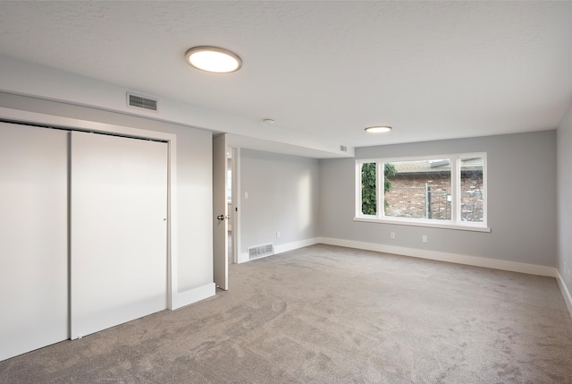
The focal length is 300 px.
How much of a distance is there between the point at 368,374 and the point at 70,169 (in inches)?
115

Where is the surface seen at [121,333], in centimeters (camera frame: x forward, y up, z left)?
(270, -128, 150)

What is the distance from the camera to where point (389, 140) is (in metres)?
5.48

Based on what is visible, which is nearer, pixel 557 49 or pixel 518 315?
pixel 557 49

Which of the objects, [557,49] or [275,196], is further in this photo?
[275,196]

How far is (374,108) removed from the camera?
3.38m

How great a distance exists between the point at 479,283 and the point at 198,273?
378cm

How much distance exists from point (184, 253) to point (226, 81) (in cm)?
196

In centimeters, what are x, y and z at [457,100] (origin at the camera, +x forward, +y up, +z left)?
(306, 94, -176)

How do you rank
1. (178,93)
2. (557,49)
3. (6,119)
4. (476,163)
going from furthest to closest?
(476,163)
(178,93)
(6,119)
(557,49)

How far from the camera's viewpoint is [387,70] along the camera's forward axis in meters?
2.29

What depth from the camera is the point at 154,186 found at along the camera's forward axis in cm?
313

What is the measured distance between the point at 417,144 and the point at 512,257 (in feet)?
7.99

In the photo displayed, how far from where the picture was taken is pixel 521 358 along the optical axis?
90.7 inches

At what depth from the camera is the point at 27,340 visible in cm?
238

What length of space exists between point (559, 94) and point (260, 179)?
169 inches

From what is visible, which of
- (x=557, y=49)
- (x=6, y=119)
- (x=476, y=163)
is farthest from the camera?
(x=476, y=163)

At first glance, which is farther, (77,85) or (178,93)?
(178,93)

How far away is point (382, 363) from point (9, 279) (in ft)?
9.63

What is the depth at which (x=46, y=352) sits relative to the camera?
2.38 metres

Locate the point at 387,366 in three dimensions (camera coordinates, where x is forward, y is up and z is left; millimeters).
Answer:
(2205, -1293, -752)

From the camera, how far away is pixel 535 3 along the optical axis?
1.45m

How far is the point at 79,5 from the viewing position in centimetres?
152
